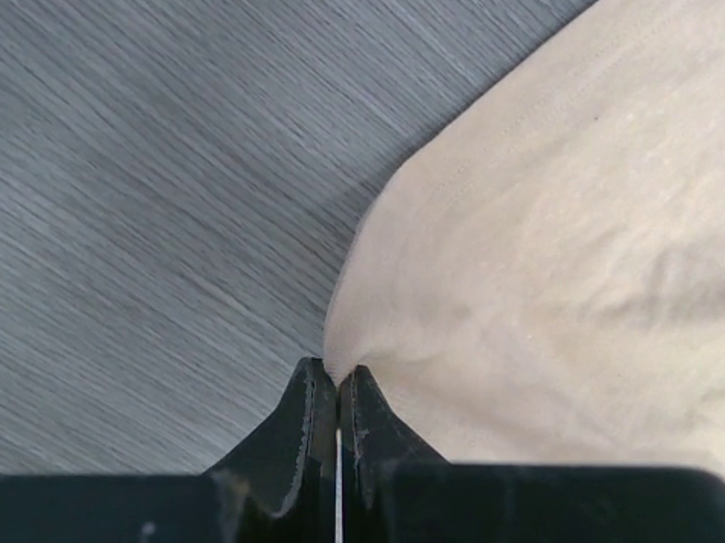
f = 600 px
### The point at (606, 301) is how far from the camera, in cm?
Depth: 21.5 centimeters.

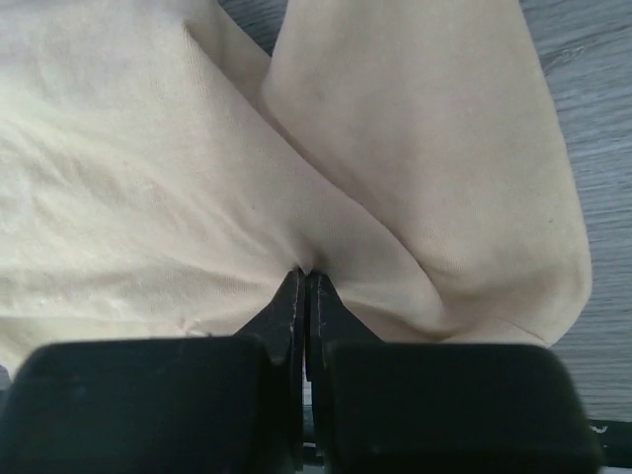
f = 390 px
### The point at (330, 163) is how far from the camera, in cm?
Depth: 14.2 centimeters.

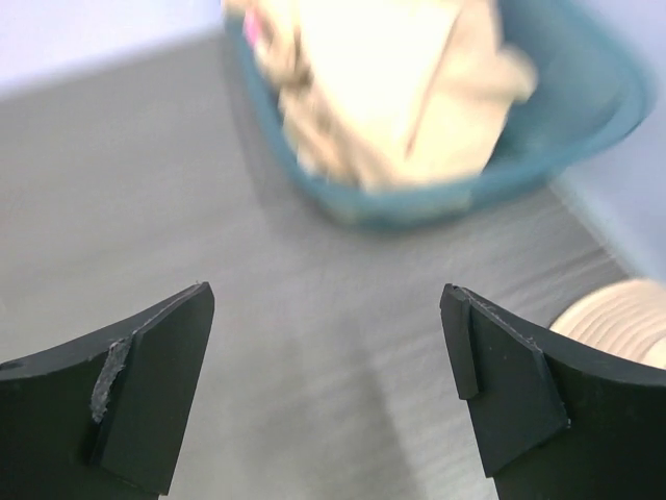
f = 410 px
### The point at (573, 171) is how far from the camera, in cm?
Depth: 32.2 centimeters.

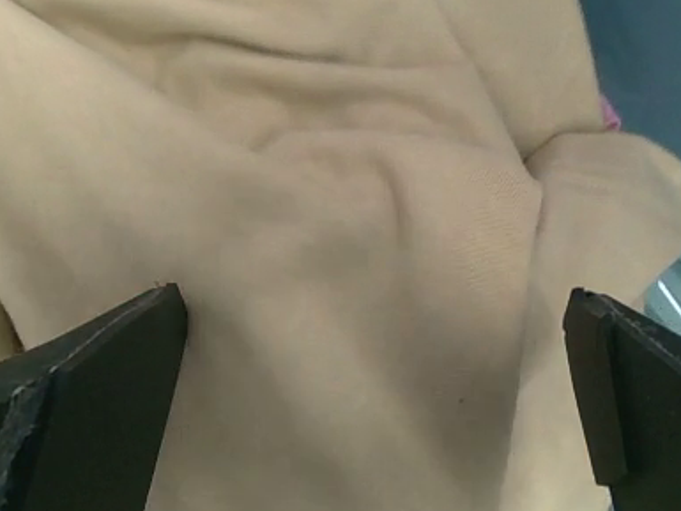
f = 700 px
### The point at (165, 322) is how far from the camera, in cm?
Depth: 13.7 centimeters.

